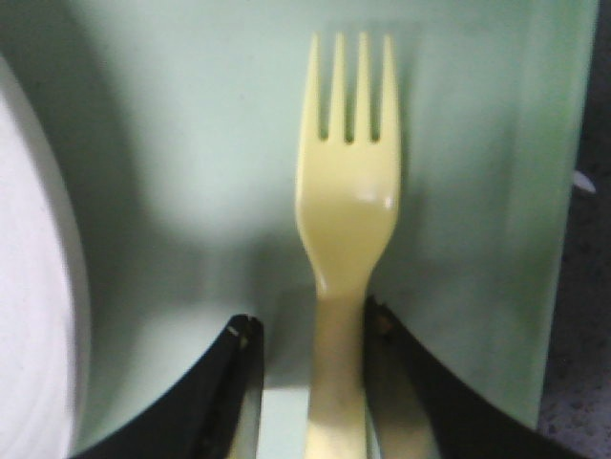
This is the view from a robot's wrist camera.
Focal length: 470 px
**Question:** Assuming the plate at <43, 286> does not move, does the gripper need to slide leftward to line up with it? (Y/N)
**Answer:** Y

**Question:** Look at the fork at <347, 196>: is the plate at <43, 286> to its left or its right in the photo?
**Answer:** left

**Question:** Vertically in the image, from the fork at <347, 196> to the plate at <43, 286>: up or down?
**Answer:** down

